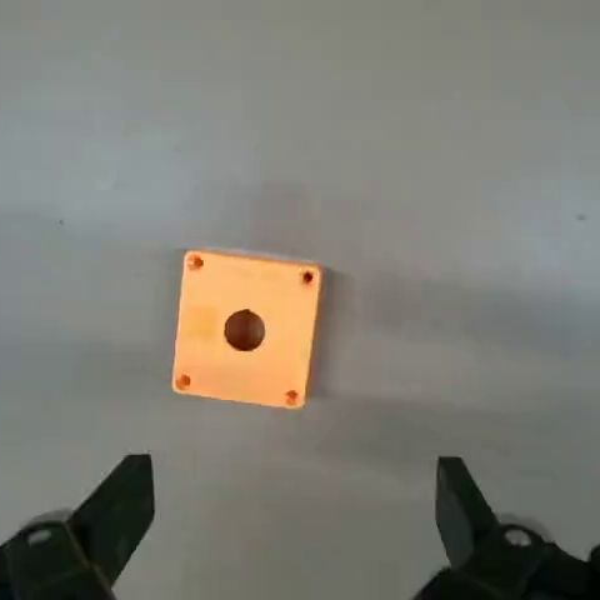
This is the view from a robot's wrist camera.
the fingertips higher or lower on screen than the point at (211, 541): higher
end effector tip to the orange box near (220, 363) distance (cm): 11
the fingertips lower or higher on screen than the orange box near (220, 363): lower
